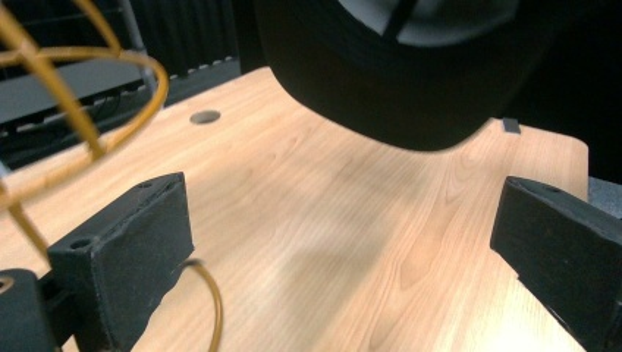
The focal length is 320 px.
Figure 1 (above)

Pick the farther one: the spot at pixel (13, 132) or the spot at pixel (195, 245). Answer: The spot at pixel (13, 132).
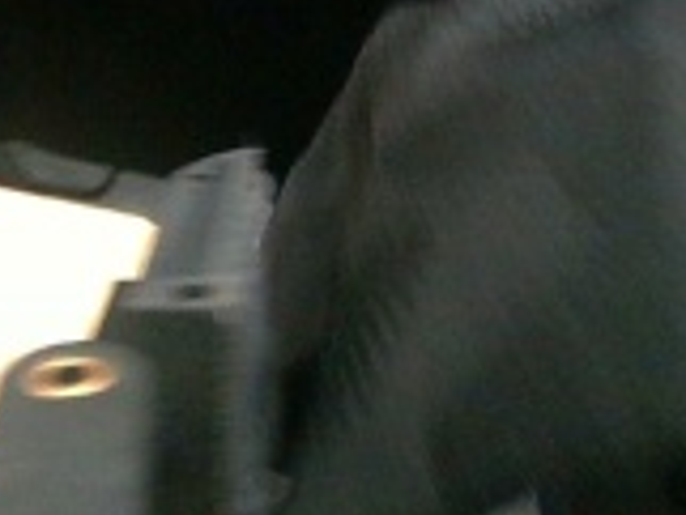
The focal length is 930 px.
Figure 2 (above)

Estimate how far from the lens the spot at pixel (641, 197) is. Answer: Approximately 7.3 cm.
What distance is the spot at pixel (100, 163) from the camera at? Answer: Approximately 164.3 cm.
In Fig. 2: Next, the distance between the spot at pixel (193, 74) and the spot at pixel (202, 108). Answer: Approximately 5.9 cm.
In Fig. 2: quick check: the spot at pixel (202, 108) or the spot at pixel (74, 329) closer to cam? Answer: The spot at pixel (74, 329).
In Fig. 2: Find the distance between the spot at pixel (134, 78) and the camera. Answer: Approximately 148.5 cm.
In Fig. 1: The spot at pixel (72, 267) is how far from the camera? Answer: Approximately 5.5 cm.
